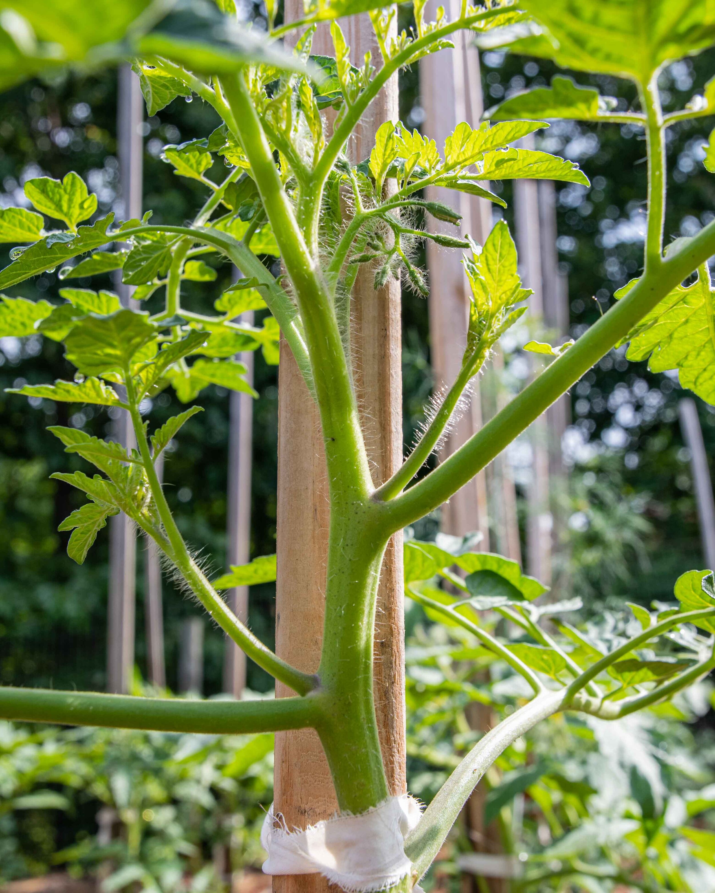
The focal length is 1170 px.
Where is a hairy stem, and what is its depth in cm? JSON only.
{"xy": [655, 172], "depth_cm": 38.5}
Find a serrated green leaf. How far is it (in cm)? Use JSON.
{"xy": [555, 103], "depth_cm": 36.4}
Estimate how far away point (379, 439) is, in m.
0.524
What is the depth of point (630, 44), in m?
0.339
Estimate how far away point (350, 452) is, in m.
0.436
